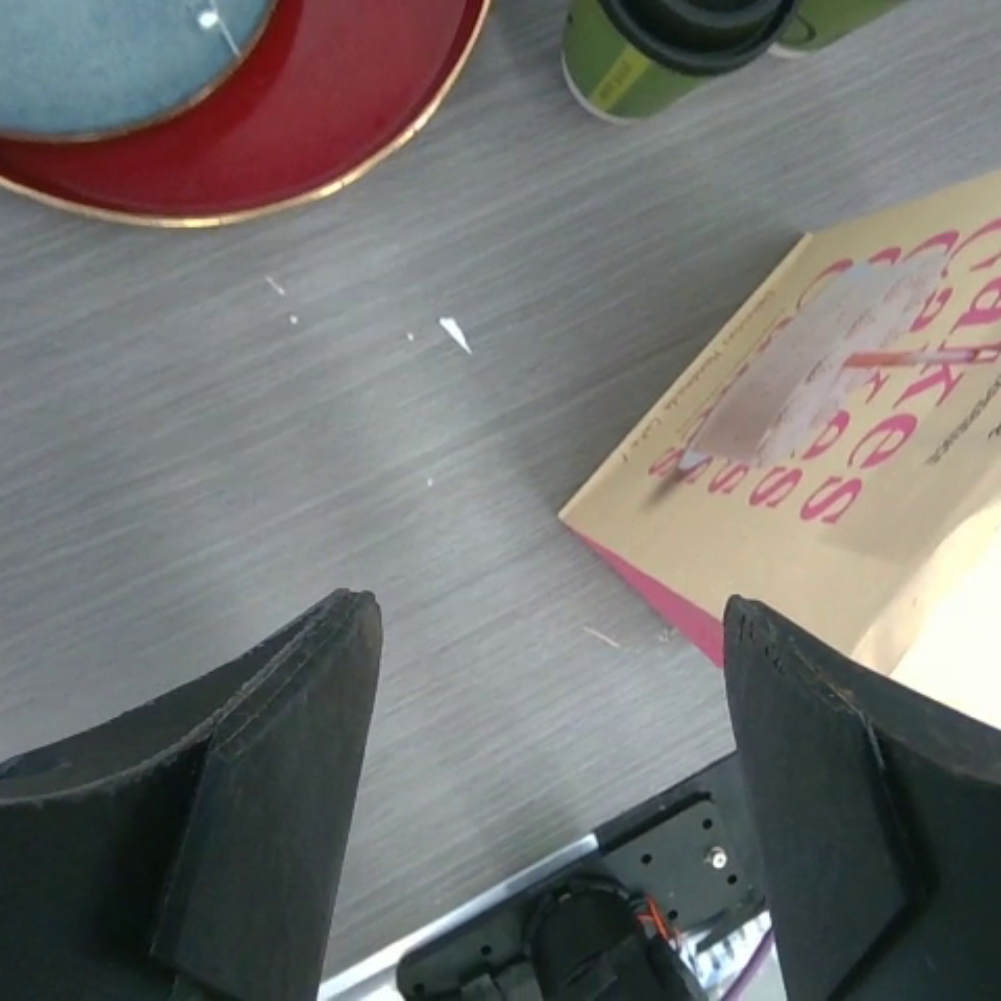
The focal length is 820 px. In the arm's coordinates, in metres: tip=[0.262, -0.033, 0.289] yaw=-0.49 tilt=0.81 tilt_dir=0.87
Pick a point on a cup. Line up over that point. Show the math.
Cup: pixel (632, 53)
Where the gripper would land: (438, 493)
Error right in the picture ≈ 0.073 m
Error up in the picture ≈ 0.183 m
Picture right, in the arm's axes = (cos(yaw), sin(yaw)) = (cos(-0.49), sin(-0.49)) = (0.882, -0.471)
Picture up, in the arm's axes = (-sin(yaw), cos(yaw)) = (0.471, 0.882)
Move = error right · picture right + error up · picture up = 0.073 · (0.882, -0.471) + 0.183 · (0.471, 0.882) = (0.151, 0.127) m
New position = tip + move = (0.262, -0.033) + (0.151, 0.127) = (0.413, 0.094) m
Length of the move = √(0.151² + 0.127²) = 0.197 m
Already lined up (within 0.02 m)? 0.197 ≥ 0.02, so no
